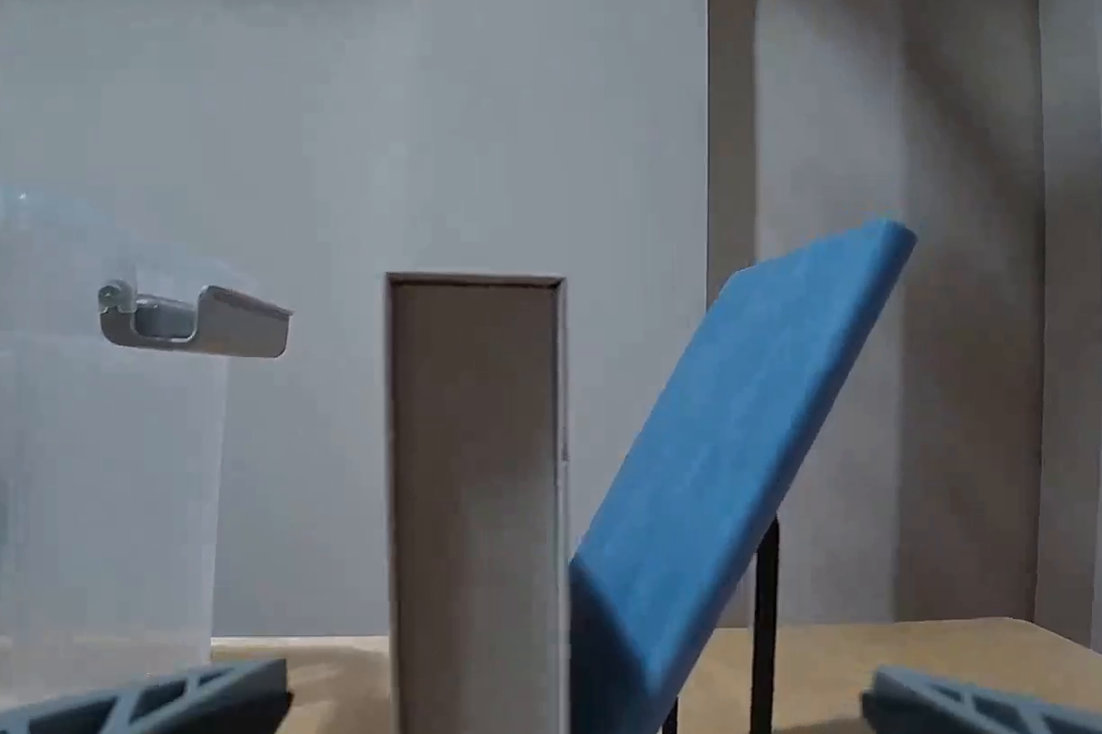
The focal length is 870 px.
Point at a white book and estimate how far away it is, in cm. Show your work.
Position in the image: (474, 345)
Edges: (393, 694), (566, 691)
Apparent span = sqrt((566 - 393)^2 + (694 - 691)^2) = 173 px
Real span: about 3.0 cm
Distance from the camera = focal length * real span / apparent span = 870 * 3.0 / 173 = 15.1 cm
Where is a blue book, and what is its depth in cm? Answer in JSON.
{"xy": [753, 388], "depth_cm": 28.5}
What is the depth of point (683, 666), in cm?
24.5
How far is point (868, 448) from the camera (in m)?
1.717
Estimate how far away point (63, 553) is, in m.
0.274
